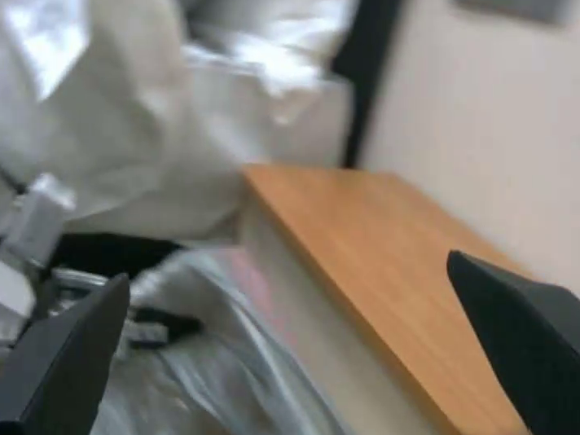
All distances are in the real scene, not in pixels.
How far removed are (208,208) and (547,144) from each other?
487 millimetres

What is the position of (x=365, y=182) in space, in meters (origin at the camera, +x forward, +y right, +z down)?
(0.667, 0.121, -0.043)

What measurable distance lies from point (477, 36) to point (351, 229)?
341 millimetres

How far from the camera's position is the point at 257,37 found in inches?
26.66

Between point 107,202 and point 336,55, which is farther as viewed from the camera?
point 336,55

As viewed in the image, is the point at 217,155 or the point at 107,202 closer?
the point at 107,202

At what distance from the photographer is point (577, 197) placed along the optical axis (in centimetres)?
54.3

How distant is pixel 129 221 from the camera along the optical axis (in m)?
0.533

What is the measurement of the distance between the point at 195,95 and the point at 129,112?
14.0 cm

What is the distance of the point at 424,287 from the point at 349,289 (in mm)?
99

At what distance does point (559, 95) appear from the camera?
55.9cm

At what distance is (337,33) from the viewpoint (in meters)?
0.699

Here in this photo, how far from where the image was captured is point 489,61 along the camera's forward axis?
63.3cm

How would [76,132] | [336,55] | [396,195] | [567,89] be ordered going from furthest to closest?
[336,55], [396,195], [567,89], [76,132]

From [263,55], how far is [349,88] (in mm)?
205

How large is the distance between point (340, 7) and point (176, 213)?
38.1 cm

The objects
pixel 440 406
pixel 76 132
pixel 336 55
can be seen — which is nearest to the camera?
pixel 440 406

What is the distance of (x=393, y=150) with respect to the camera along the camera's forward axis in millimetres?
786

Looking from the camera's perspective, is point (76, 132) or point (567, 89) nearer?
point (76, 132)

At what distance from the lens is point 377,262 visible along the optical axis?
0.455 m

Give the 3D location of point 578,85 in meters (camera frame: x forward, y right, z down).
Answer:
(0.542, 0.368, -0.127)

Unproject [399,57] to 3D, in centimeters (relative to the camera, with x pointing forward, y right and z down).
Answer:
(76.9, 20.2, -22.4)

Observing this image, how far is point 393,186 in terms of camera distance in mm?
692
